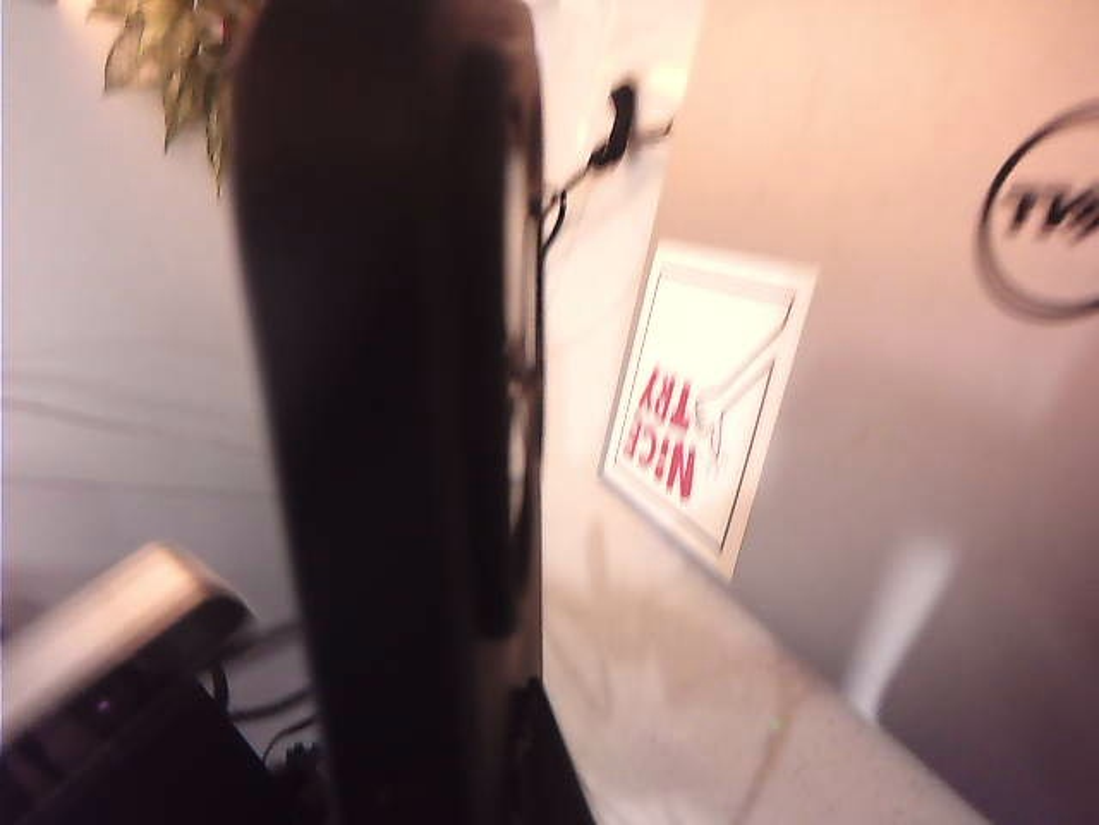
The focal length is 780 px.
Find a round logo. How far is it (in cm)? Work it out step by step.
Location: (1039, 215)
Endpoints: (1038, 131), (1038, 317)
Apparent span = 317 - 131 = 186 px
Physical span ~ 3.6 cm
Distance from the camera = focal length * physical span / apparent span = 780 * 3.6 / 186 = 15.1 cm
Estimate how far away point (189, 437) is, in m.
0.929
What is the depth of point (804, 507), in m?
0.198
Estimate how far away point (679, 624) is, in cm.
28.0
